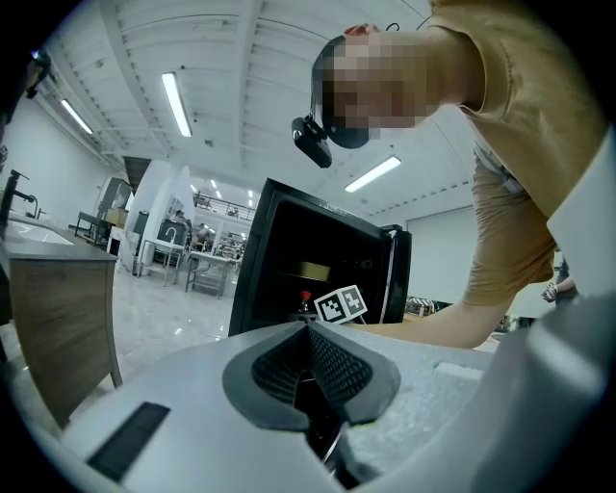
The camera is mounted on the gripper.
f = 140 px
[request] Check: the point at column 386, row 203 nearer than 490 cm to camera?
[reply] Yes
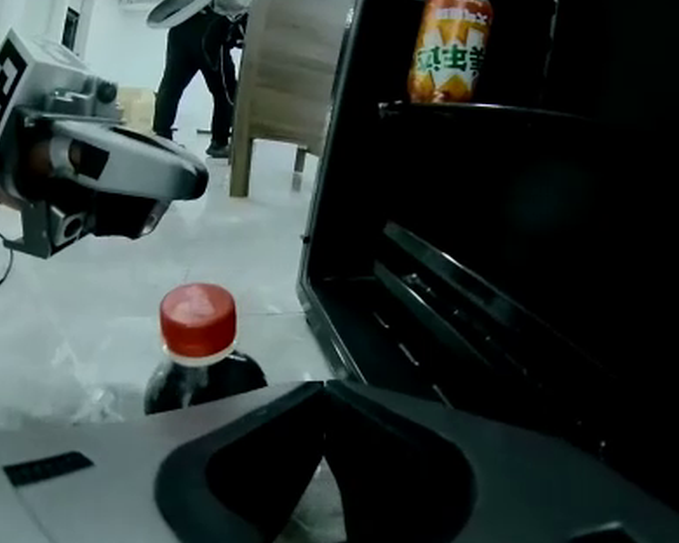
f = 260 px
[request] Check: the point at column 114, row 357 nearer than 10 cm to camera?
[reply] No
